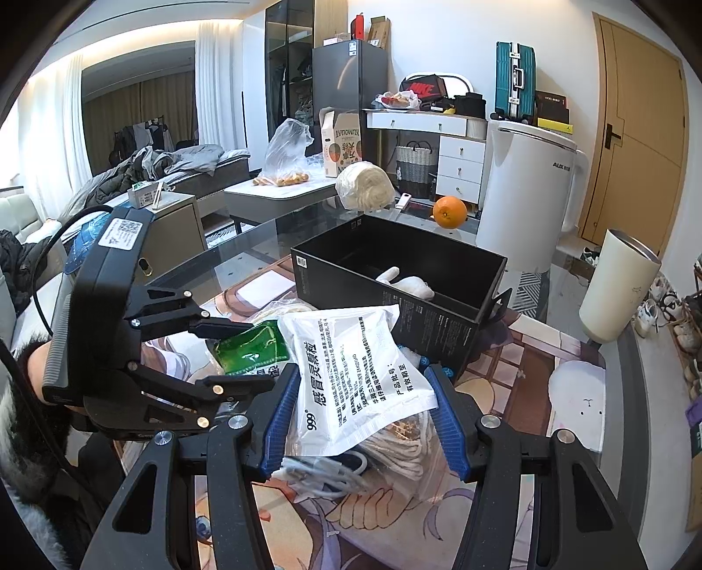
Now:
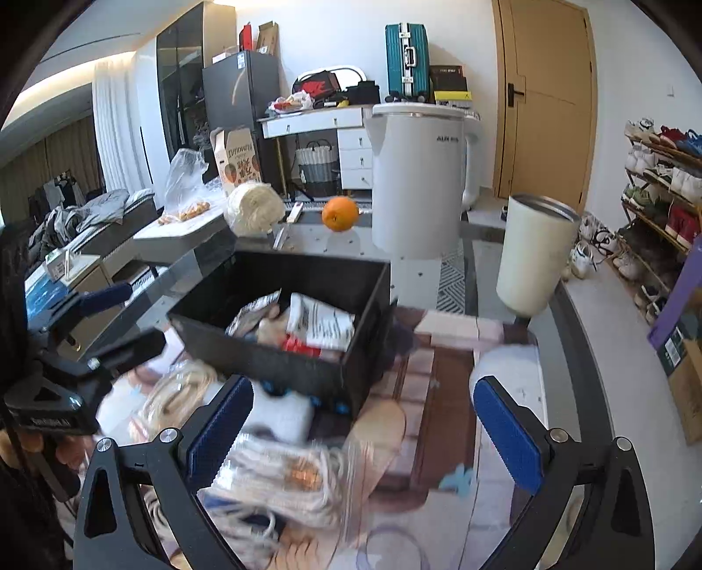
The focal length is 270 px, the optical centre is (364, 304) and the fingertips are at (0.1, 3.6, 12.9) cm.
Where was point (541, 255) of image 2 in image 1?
[625, 288]
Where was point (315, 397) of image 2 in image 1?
[424, 357]
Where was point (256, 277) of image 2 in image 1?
[378, 243]
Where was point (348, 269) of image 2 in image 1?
[472, 255]
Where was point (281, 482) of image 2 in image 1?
[383, 425]
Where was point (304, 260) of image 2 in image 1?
[430, 238]
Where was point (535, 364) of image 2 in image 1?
[601, 383]
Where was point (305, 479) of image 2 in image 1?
[406, 426]
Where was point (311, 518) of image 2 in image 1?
[401, 466]
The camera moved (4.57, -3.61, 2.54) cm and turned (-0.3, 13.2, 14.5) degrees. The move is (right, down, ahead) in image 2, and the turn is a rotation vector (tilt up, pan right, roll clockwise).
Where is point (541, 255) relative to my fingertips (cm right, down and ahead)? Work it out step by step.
Match in image 1: (625, 288)
Lens distortion: too large to triangulate
Depth by eye ≈ 22.1 cm
Right of the camera ≈ 17.5 cm
Down from the camera ≈ -4.8 cm
From the fingertips = (right, down, depth) - fingertips = (17.5, -4.8, 22.1) - (0.1, 3.6, 12.9) = (17.4, -8.4, 9.2) cm
Between the fingers? no
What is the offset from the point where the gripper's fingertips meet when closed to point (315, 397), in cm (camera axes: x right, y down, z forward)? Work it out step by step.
Match in image 1: (424, 357)
Lens distortion: too large to triangulate
Depth by eye ≈ 18.5 cm
Right of the camera ≈ -3.5 cm
Down from the camera ≈ 6.8 cm
From the fingertips = (right, down, depth) - fingertips = (-3.5, 6.8, 18.5) - (0.1, 3.6, 12.9) = (-3.6, 3.2, 5.6) cm
Between the fingers? no
